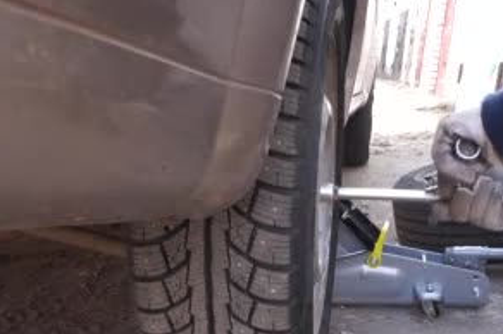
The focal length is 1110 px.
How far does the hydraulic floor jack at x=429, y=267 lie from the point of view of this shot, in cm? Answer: 195.3cm.
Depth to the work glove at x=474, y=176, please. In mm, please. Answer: 1525mm.
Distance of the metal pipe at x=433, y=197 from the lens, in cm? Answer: 162.3cm.
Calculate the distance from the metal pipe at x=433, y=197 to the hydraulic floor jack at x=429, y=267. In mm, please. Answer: 344mm.
